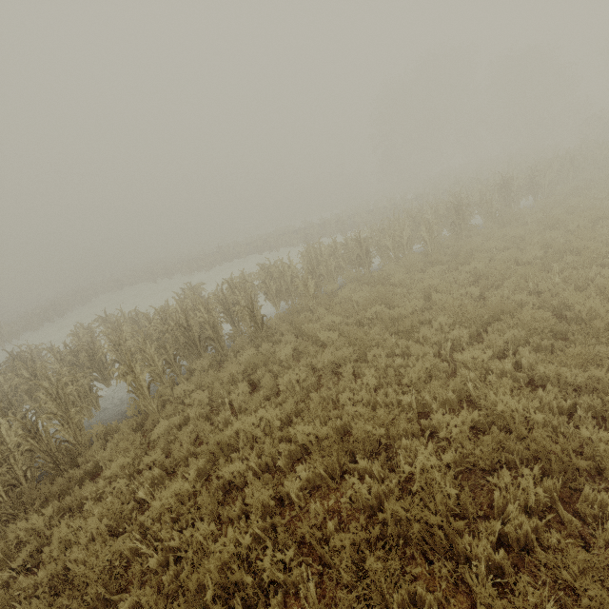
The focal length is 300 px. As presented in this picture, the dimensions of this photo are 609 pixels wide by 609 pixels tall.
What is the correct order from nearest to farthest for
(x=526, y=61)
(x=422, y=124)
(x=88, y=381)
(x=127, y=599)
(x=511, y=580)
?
(x=511, y=580) < (x=127, y=599) < (x=88, y=381) < (x=526, y=61) < (x=422, y=124)

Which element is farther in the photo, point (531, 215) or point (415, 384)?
point (531, 215)

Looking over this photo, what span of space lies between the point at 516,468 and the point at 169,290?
2881cm

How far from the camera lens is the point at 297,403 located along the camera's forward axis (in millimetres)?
6223

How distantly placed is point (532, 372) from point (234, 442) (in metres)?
5.09

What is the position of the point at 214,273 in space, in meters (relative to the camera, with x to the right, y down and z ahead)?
(-8.88, -3.05, 30.08)

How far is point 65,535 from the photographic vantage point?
4.48 m

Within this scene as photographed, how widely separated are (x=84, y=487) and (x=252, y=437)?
3098 mm

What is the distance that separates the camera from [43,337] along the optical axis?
2480 centimetres

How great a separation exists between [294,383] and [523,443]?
149 inches

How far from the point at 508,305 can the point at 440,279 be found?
3449 millimetres

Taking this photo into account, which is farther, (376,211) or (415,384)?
(376,211)

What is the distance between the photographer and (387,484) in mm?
4062

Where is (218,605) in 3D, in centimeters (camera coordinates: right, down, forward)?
(-88, 307, 311)

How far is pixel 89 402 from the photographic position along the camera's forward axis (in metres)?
8.57

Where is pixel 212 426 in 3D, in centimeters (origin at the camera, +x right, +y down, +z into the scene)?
(-180, 240, 597)

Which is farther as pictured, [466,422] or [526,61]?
[526,61]

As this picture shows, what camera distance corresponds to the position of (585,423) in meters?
4.00

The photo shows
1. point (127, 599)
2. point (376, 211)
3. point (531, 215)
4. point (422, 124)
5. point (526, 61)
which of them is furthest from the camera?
point (422, 124)

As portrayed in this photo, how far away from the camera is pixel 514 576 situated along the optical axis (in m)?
2.90

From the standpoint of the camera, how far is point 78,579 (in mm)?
3617
